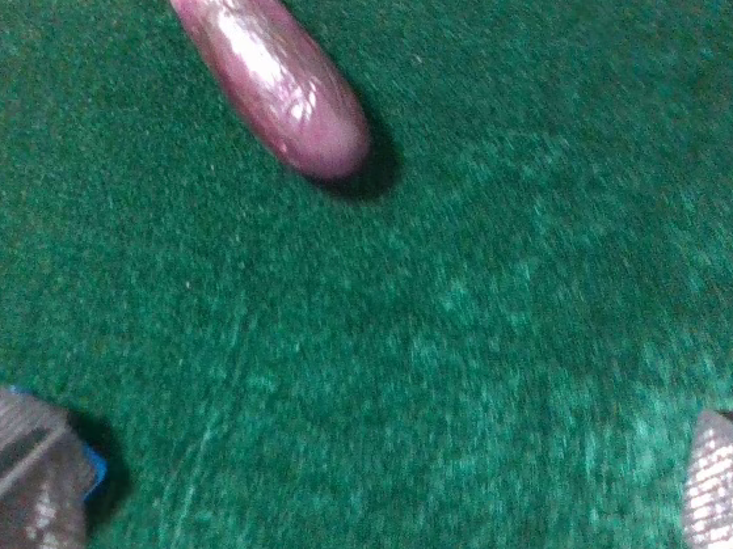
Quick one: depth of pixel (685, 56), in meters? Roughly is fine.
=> 0.36 meters
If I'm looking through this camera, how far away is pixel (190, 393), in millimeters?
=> 338 millimeters
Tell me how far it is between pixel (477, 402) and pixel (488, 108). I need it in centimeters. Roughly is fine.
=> 13 centimeters
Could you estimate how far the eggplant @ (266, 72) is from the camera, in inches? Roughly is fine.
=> 12 inches
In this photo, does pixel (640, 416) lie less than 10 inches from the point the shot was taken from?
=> no
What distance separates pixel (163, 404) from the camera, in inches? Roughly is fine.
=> 13 inches
